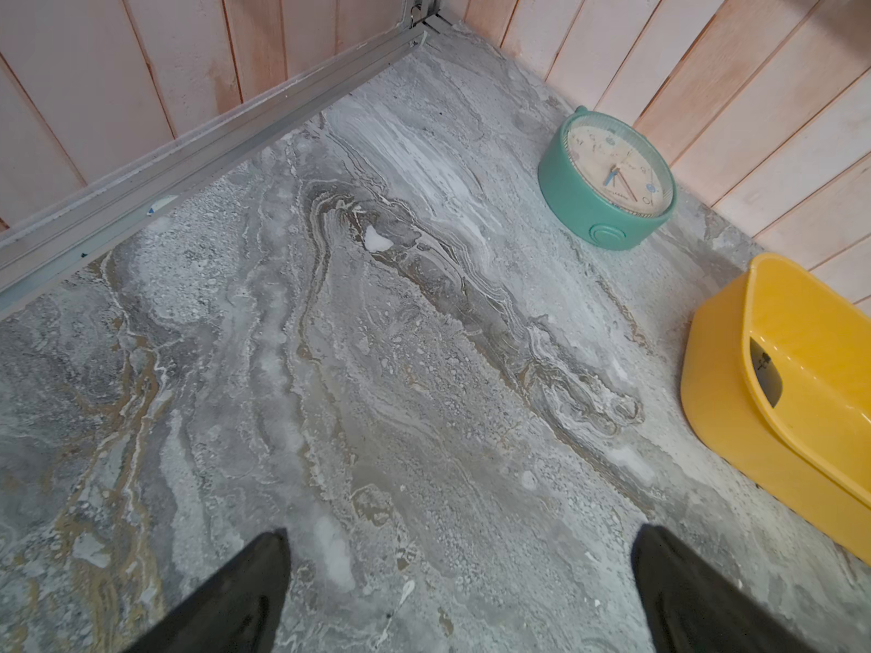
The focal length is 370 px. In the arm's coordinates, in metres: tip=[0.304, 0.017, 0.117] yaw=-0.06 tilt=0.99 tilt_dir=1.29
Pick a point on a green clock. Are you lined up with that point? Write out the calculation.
Green clock: pixel (608, 179)
Spot straight below the gripper: (395, 540)
Gap right in the image ~ 0.156 m
Gap up in the image ~ 0.258 m
Image right, in the arm's axes = (cos(yaw), sin(yaw)) = (cos(-0.06), sin(-0.06)) = (0.998, -0.060)
Image up, in the arm's axes = (-sin(yaw), cos(yaw)) = (0.060, 0.998)
Move = gap right * image right + gap up * image up = 0.156 * (0.998, -0.060) + 0.258 * (0.060, 0.998) = (0.171, 0.248) m
New position = tip + move = (0.304, 0.017) + (0.171, 0.248) = (0.475, 0.265) m
Length of the move = sqrt(0.171**2 + 0.248**2) = 0.301 m
Lined up (within 0.02 m)? 0.301 >= 0.02, so no
